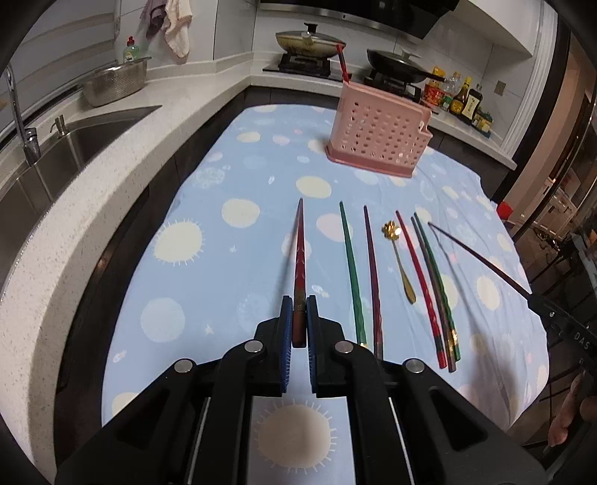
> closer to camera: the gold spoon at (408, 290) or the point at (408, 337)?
the point at (408, 337)
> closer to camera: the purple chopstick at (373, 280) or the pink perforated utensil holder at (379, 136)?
the purple chopstick
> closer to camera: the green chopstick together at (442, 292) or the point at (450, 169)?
the green chopstick together at (442, 292)
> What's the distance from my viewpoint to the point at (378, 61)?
74.6 centimetres
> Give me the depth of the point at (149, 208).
27.4 centimetres
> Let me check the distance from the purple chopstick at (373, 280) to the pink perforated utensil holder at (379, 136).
25.6 centimetres
